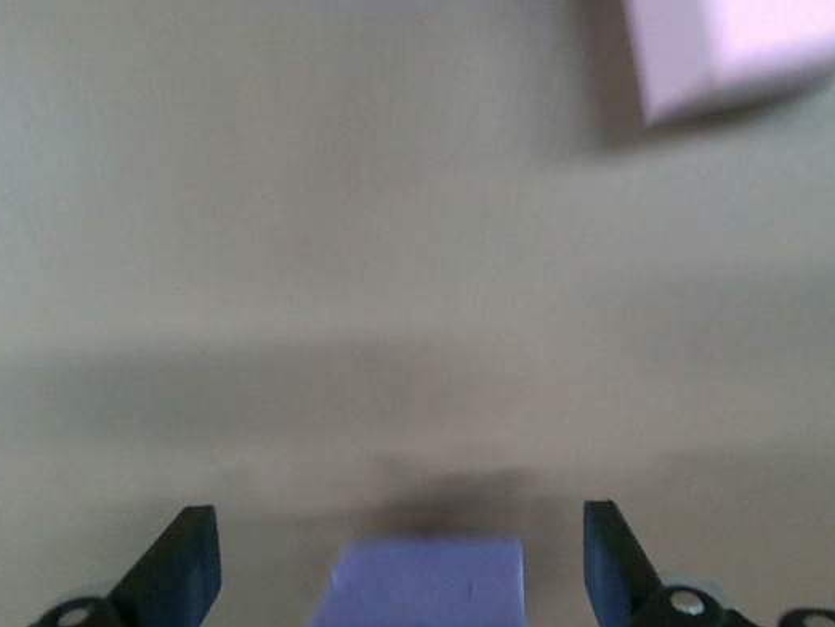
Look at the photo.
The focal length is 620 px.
Question: how much do we shift the wrist sideways to center the fingers on the purple block
Measure in centimeters.
Answer: 0.4 cm to the right.

Question: How far back from the lens is the purple block?
[A] 1.6 cm
[B] 3.5 cm
[C] 7.5 cm
[D] 16.2 cm
Answer: D

Question: Estimate the vertical offset, in the gripper's own frame, from the end-effector axis to the purple block.
[A] 2.4 cm up
[B] 2.4 cm down
Answer: B

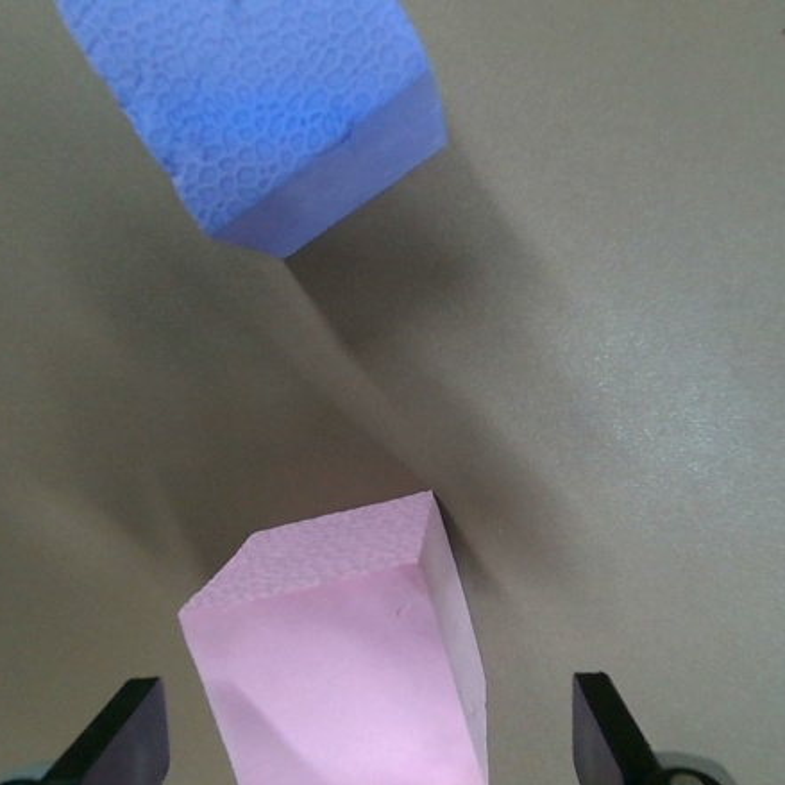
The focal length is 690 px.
Question: how much do we shift the wrist sideways to center the fingers on the pink block seen at [346, 696]
Measure in centimeters.
Answer: 0.5 cm to the left.

Question: How far back from the lens is the pink block seen at [346, 696]?
[A] 9.6 cm
[B] 15.5 cm
[C] 24.9 cm
Answer: B

